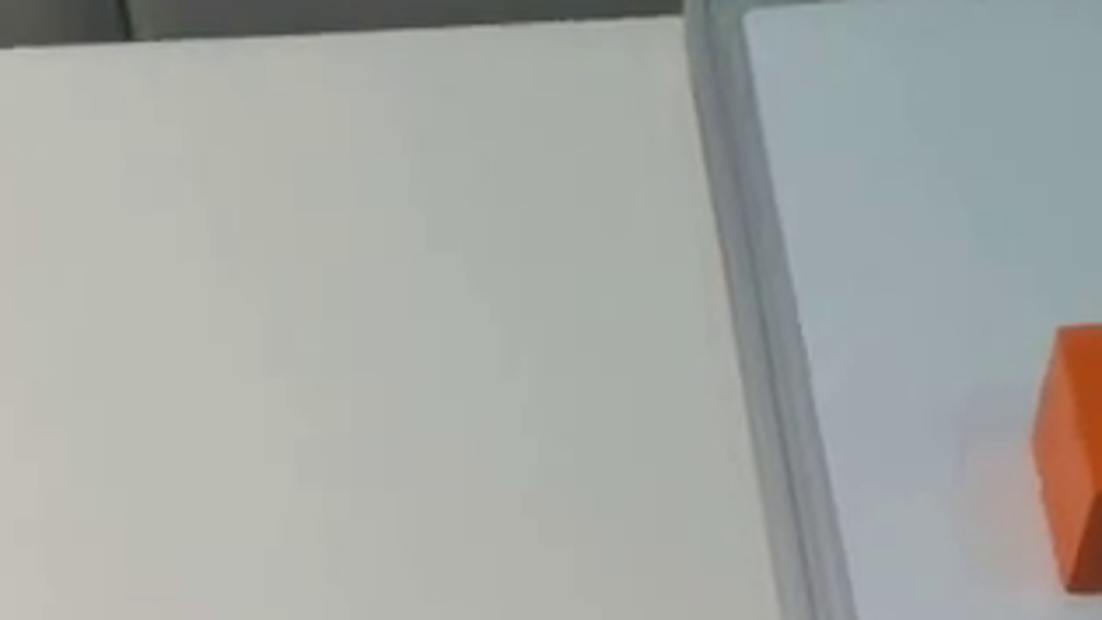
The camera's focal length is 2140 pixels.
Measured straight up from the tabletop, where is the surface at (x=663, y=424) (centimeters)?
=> 0.0 cm
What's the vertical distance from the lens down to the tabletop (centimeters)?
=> 48.8 cm
